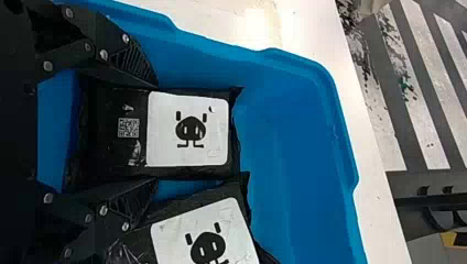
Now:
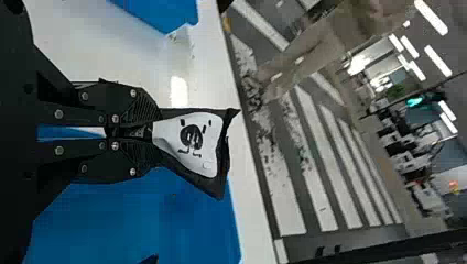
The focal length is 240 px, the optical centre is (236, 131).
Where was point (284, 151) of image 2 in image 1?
[380, 79]
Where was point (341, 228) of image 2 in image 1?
[456, 166]
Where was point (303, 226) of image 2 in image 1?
[403, 163]
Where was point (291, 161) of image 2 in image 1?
[389, 90]
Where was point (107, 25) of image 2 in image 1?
out of view
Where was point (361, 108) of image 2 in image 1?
out of view
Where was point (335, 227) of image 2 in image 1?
[446, 165]
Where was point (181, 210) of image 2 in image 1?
[273, 126]
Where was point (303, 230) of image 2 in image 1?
[404, 167]
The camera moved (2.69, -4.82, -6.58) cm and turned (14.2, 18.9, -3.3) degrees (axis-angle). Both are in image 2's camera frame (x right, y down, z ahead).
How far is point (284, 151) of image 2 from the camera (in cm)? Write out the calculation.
In image 1: (380, 79)
Lens distortion: small
Without the rotation = (380, 79) rotated by (-14.2, -18.9, 3.3) degrees = (286, 147)
Parallax in y = 147 − 151 = -4 px, too small to triangulate
Depth ≈ 245.1 cm
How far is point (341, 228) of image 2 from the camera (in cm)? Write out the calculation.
In image 1: (456, 166)
Lens distortion: small
Without the rotation = (456, 166) rotated by (-14.2, -18.9, 3.3) degrees = (346, 226)
Parallax in x = 346 − 341 = 5 px, too small to triangulate
Depth ≈ 257.8 cm
